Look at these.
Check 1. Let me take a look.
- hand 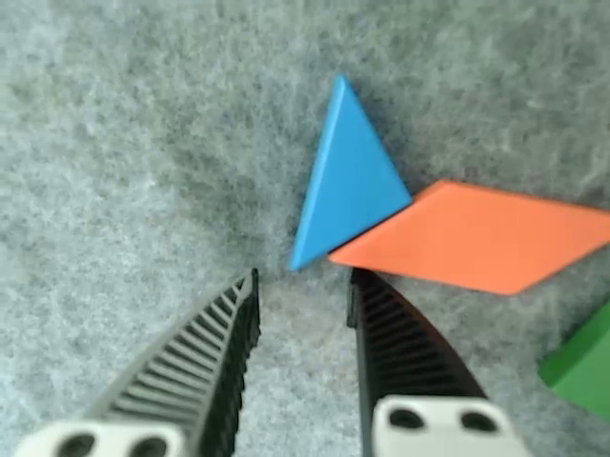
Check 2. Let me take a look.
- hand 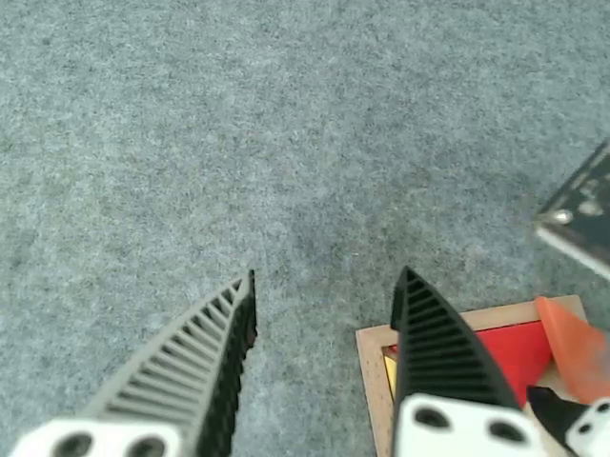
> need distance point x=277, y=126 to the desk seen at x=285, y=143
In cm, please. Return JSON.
{"value_cm": 0.9}
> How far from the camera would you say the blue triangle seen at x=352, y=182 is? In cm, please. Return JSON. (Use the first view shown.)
{"value_cm": 10.0}
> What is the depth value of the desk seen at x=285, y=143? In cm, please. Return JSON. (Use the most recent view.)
{"value_cm": 19.7}
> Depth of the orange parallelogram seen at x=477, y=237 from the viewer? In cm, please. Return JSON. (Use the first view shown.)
{"value_cm": 10.5}
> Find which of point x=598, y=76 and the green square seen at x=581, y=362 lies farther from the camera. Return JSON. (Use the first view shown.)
{"value": "green square seen at x=581, y=362"}
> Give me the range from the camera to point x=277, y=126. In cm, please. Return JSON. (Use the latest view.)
{"value_cm": 19.7}
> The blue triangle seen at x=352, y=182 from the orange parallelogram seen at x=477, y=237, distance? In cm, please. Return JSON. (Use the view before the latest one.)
{"value_cm": 3.4}
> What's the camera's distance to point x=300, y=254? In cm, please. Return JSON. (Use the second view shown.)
{"value_cm": 19.2}
